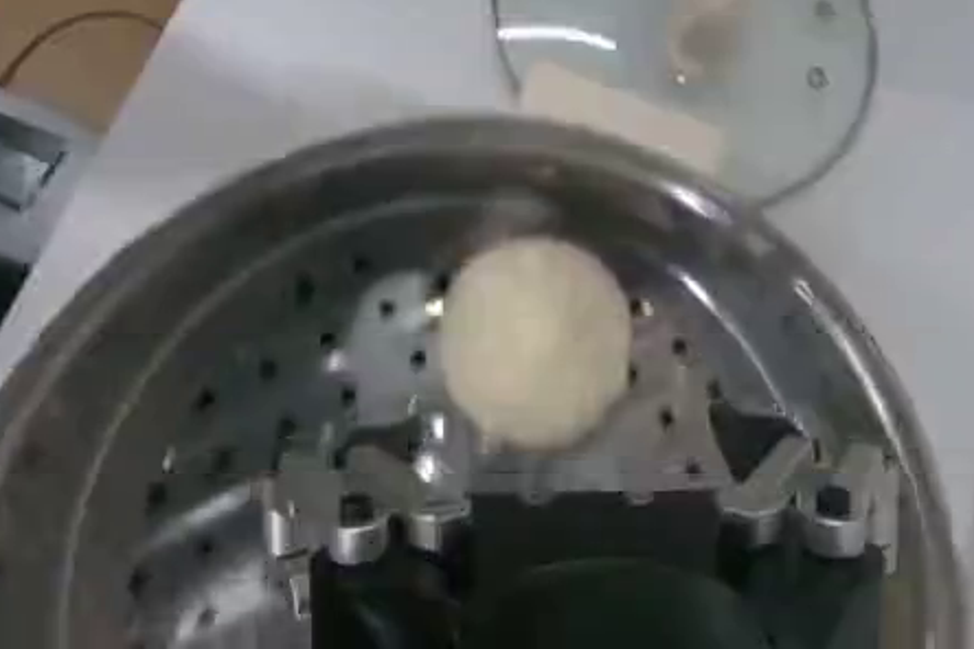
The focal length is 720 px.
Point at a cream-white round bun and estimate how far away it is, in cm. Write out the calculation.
Location: (534, 329)
Edges: (525, 446), (543, 238)
Span in the image = √((543 - 525)² + (446 - 238)²) = 209 px
Real span ≈ 7.4 cm
Depth = focal length · real span / span in the image = 720 · 7.4 / 209 = 25.5 cm
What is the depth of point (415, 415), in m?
0.271
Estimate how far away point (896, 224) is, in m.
0.498
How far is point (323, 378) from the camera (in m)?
0.275
